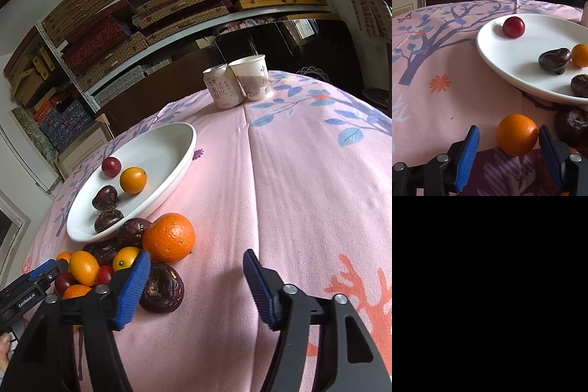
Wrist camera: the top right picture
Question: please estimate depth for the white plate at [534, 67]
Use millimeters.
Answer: About 211 millimeters.

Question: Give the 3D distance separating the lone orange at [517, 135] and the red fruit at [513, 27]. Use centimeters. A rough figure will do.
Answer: About 20 centimeters.

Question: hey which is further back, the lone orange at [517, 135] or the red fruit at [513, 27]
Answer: The red fruit.

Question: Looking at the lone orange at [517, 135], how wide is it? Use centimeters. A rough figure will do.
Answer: About 3 centimeters.

